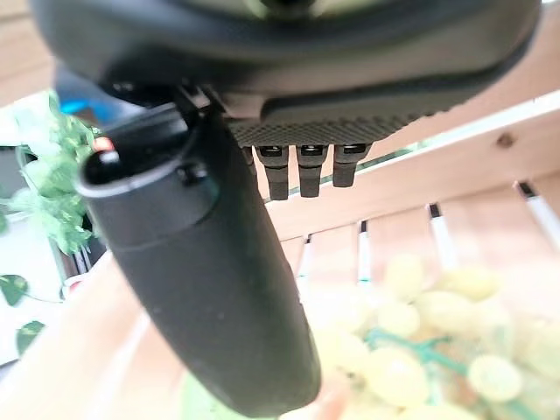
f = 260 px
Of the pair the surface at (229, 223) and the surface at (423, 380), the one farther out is the surface at (423, 380).
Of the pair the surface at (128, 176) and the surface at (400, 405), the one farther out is the surface at (400, 405).
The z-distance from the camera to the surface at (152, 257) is 7.2cm.
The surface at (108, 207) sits 6.8cm from the camera.
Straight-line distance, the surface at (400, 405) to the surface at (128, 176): 17.7cm.
